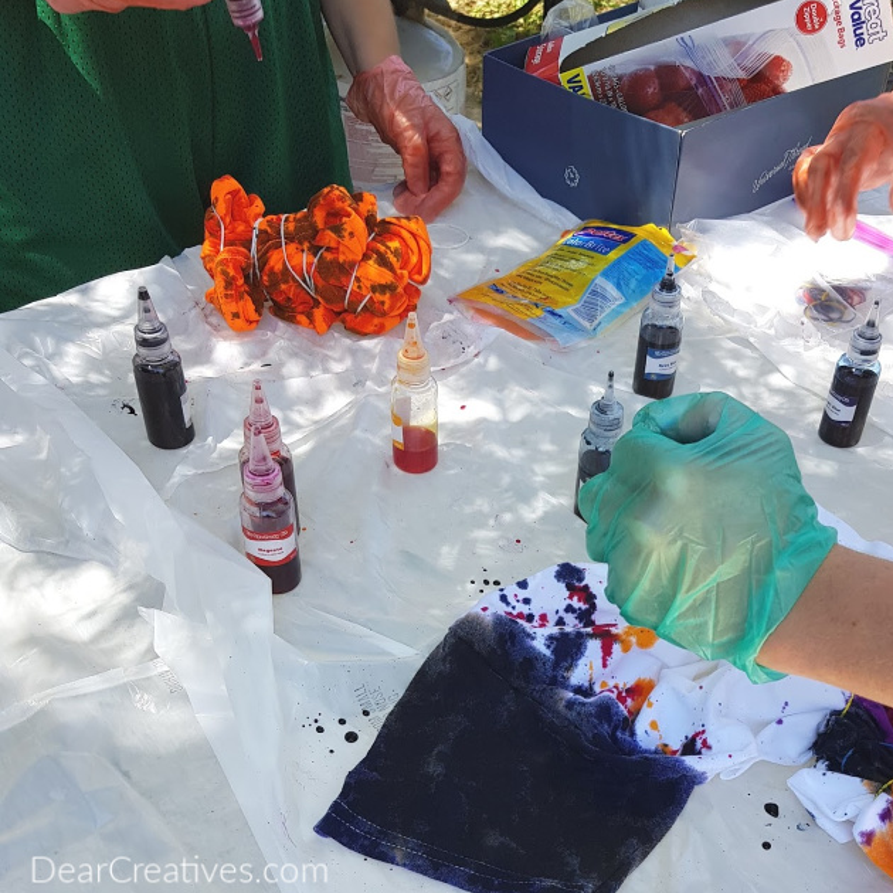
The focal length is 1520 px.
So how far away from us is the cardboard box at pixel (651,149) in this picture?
115.8cm
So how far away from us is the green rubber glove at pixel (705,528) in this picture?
78.3cm
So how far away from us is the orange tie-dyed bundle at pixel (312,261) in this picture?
106.5cm
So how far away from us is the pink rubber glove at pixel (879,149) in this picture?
112.5cm
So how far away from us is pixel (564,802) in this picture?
82.5cm
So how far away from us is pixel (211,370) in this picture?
106.1cm
